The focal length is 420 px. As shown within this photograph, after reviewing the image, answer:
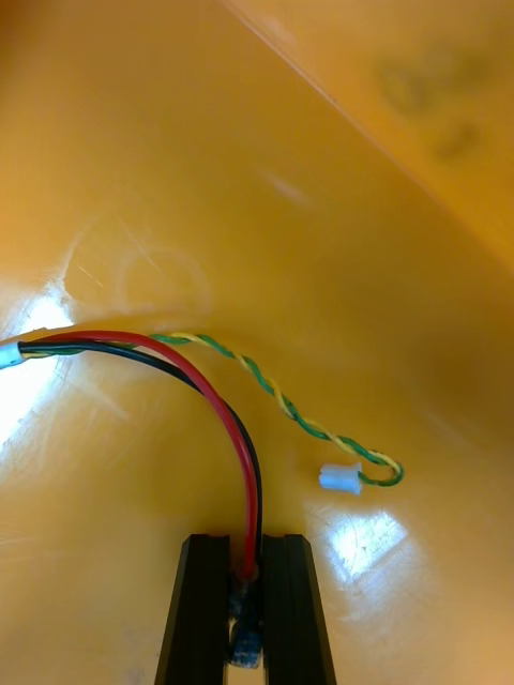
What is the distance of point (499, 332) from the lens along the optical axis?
0.287ft

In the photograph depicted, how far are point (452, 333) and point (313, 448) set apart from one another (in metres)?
0.039

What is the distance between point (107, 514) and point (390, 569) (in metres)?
0.071

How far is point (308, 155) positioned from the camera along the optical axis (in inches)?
3.12

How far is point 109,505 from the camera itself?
0.101 meters

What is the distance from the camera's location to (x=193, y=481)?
0.098m

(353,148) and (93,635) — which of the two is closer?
(353,148)

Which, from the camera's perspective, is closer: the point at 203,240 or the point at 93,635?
the point at 203,240

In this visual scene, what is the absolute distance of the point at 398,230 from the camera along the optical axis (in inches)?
3.25

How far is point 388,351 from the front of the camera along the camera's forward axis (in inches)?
3.51

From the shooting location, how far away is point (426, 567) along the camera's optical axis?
104 mm

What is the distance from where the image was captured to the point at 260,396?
0.303ft

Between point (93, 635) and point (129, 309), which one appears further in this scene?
point (93, 635)

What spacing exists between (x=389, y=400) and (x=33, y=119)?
91 mm

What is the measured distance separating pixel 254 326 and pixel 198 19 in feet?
0.186

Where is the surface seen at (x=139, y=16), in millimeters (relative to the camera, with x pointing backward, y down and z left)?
(-74, -58, 19)

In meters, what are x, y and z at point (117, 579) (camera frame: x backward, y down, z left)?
(-0.107, 0.060, 0.033)

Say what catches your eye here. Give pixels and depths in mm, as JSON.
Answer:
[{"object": "white connector", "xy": [341, 480], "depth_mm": 97}]
